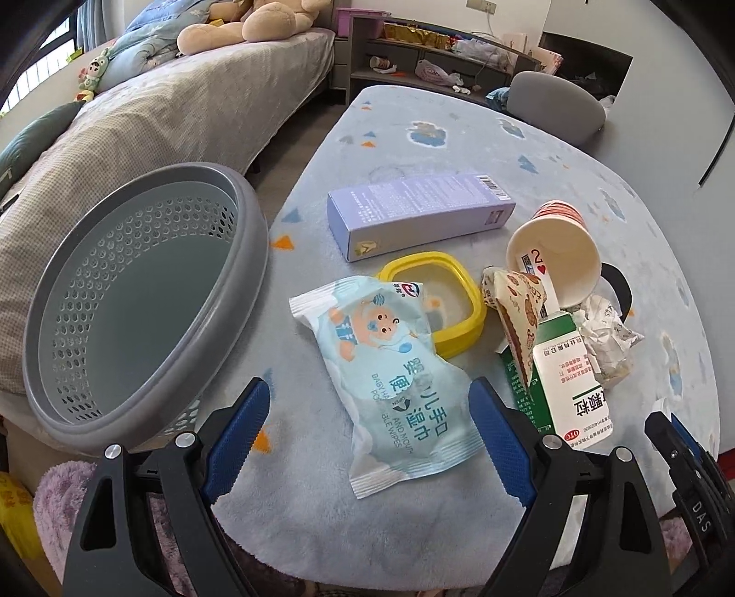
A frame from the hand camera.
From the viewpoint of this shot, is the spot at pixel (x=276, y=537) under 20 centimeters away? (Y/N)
Y
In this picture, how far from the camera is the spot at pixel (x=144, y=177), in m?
0.197 meters
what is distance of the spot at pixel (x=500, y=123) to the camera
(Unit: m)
0.392 meters
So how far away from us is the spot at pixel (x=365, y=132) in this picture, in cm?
29.2 centimeters
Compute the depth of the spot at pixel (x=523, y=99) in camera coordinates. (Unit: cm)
59.7 centimeters
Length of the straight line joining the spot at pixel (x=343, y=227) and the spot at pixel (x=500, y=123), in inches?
17.7 inches
